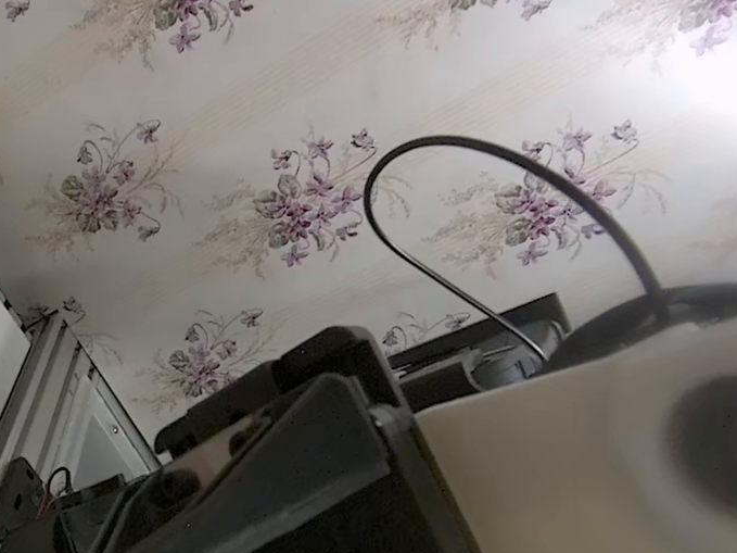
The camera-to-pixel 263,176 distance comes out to 29 inches.
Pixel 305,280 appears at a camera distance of 31 inches.
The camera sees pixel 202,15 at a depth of 26 inches.
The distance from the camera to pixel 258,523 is 5 inches.
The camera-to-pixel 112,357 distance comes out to 31 inches.
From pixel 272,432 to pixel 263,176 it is 24 inches.
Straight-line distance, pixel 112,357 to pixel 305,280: 9 inches.
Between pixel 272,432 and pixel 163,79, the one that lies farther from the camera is pixel 163,79.
